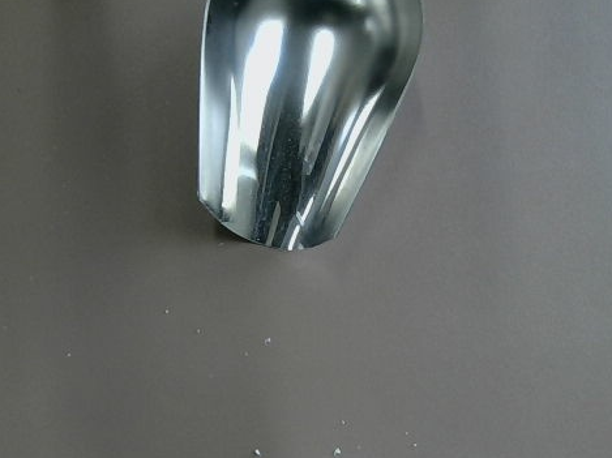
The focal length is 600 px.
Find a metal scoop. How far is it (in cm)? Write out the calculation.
Location: (313, 31)
Endpoints: (202, 96), (399, 102)
Span in pixels = √((399 - 202)² + (102 - 96)²) = 197 px
Actual span ≈ 8.9 cm
Distance = focal length · actual span / span in pixels = 600 · 8.9 / 197 = 27.1 cm
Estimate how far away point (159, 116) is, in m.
0.308
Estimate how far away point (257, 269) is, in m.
0.303
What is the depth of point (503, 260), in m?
0.297
